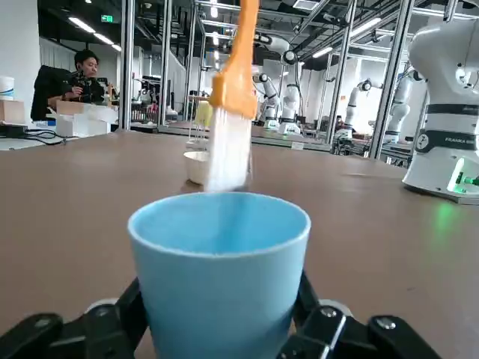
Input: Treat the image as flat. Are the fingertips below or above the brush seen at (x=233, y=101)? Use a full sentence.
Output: In the image, the fingertips are below the brush seen at (x=233, y=101).
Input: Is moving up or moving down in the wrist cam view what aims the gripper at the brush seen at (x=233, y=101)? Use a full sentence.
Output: To point straight at the brush seen at (x=233, y=101), the robot's hand shifts in its camera picture up.
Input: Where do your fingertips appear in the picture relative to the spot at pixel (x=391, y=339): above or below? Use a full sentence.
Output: The fingertips appear above the spot at pixel (x=391, y=339) in the picture.
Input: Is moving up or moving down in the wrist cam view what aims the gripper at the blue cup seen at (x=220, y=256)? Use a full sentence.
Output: To point straight at the blue cup seen at (x=220, y=256), the robot's hand shifts in its camera picture up.
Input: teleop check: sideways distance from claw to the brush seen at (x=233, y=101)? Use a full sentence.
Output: In the left-right direction, the brush seen at (x=233, y=101) is displaced from the claw by 5 mm right.
